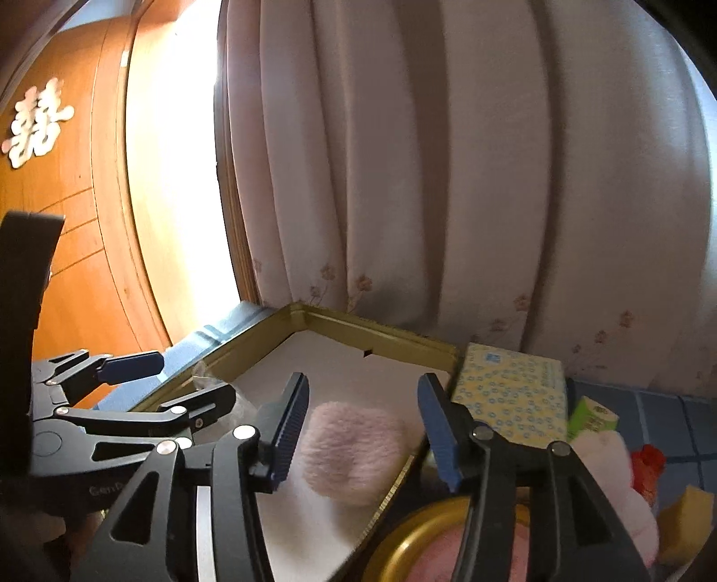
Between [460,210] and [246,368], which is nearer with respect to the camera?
[460,210]

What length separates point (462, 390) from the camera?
179 mm

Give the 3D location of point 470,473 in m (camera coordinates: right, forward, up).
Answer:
(0.030, 0.061, -0.046)

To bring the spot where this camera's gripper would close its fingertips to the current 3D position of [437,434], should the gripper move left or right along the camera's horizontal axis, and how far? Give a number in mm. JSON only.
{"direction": "right", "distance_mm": 25}

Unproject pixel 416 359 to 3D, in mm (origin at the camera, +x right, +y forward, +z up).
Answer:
(53, 260, -50)

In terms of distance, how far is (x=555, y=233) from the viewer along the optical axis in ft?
0.630

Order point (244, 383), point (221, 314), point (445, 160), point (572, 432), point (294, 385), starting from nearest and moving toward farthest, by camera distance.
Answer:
point (294, 385)
point (572, 432)
point (445, 160)
point (244, 383)
point (221, 314)

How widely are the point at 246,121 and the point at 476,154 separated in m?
0.238

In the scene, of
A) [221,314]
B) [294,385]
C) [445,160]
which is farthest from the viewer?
[221,314]

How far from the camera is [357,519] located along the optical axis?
13.6cm

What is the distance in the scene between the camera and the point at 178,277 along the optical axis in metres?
1.008

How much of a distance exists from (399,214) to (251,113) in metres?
0.198

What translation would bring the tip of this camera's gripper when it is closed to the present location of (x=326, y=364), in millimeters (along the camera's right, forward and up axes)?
(-37, 145, -21)

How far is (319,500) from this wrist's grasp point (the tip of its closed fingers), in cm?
9.8

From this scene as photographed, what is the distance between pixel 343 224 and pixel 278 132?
0.123 m

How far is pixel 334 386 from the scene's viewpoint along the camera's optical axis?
24.9 cm

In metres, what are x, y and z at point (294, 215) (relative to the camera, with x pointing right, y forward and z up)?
(-0.073, 0.281, 0.101)

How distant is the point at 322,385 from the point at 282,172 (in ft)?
0.718

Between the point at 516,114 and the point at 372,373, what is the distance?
0.867 ft

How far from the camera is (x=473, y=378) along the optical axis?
0.187m

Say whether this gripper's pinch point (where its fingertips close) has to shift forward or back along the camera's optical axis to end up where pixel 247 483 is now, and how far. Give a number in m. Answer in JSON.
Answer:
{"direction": "back", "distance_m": 0.073}

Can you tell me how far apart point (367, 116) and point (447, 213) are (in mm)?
111

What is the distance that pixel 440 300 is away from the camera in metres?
0.278

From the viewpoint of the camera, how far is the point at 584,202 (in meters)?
0.160

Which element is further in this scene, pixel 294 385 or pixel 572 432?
pixel 572 432

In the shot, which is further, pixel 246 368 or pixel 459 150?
pixel 246 368

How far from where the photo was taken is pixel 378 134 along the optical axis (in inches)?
7.65
